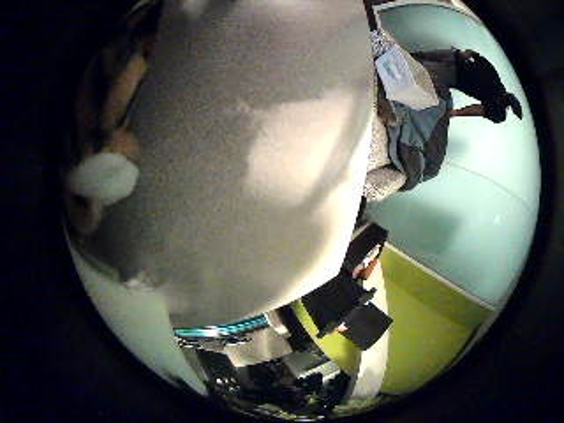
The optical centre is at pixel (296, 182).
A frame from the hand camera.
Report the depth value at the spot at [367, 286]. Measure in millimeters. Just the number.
994
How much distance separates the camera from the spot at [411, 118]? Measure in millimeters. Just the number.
628
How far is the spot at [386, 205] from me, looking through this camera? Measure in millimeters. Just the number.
1604
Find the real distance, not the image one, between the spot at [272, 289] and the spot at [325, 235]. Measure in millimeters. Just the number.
60
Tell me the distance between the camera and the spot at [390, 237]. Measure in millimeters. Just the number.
1550
